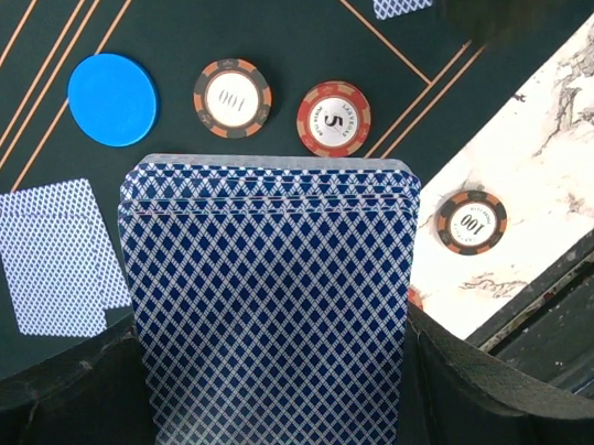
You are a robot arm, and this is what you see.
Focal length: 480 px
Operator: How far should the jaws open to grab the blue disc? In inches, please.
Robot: 2.0in.
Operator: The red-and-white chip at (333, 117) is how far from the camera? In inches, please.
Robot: 10.2in.
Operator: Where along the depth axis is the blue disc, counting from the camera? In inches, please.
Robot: 10.3in.
